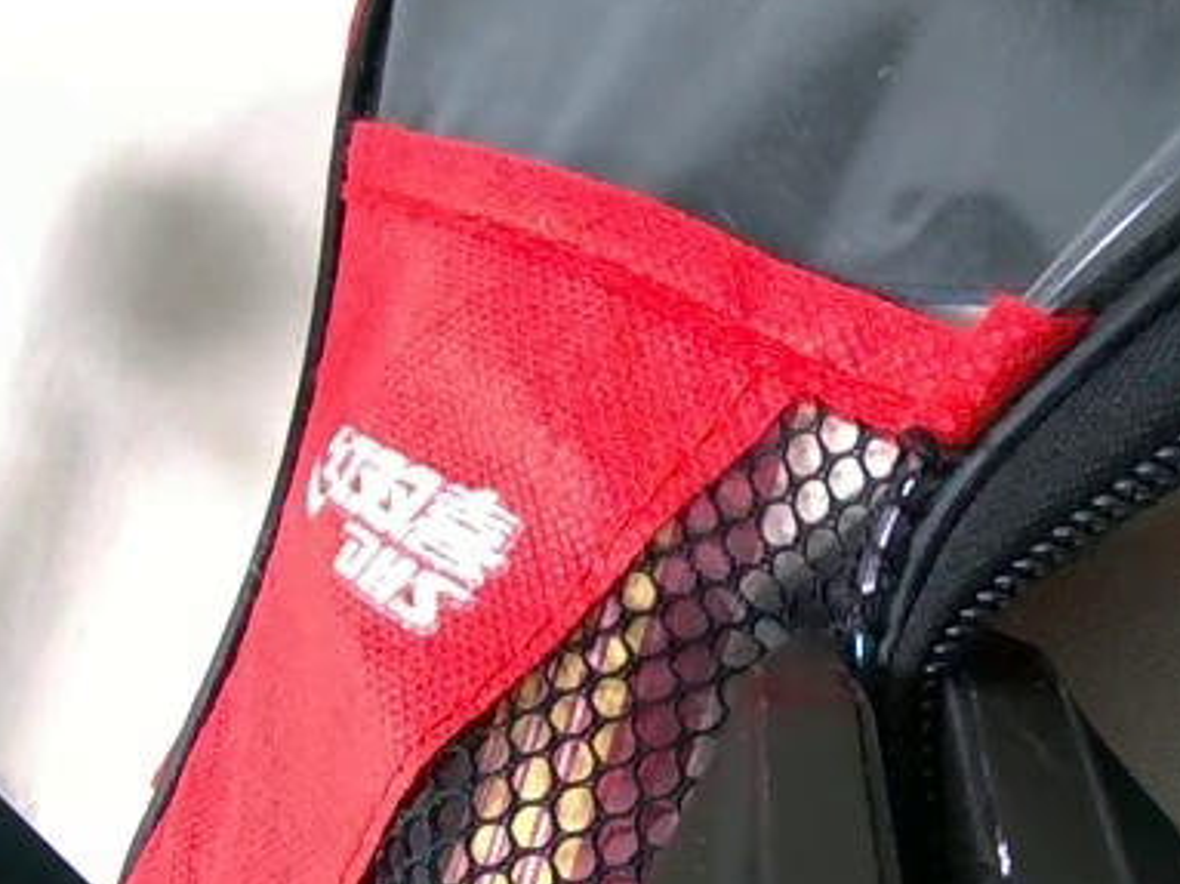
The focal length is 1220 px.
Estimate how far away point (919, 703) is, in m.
0.08
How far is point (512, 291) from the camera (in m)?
0.12
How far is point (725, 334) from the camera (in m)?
0.10
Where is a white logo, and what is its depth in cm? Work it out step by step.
Position in the image: (426, 540)
Opposite edges: (367, 599), (432, 470)
Size in pixels = √((432 - 367)² + (599 - 470)²) = 144 px
Actual size ≈ 1.5 cm
Depth = focal length × actual size / size in pixels = 1220 × 1.5 / 144 = 12.7 cm
